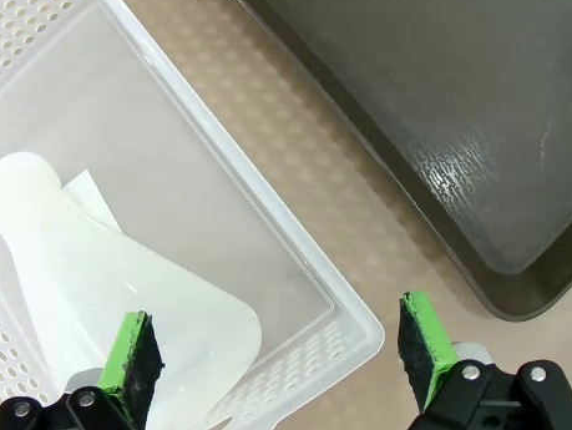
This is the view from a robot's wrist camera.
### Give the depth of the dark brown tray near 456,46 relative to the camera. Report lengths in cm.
24.8 cm.

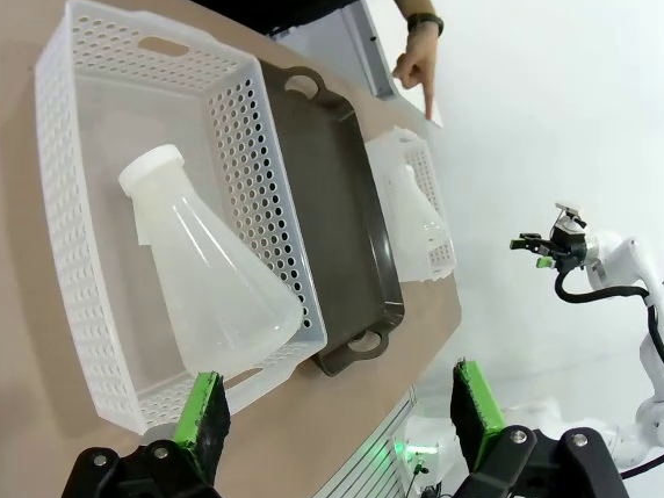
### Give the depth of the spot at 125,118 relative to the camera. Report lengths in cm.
32.2 cm.

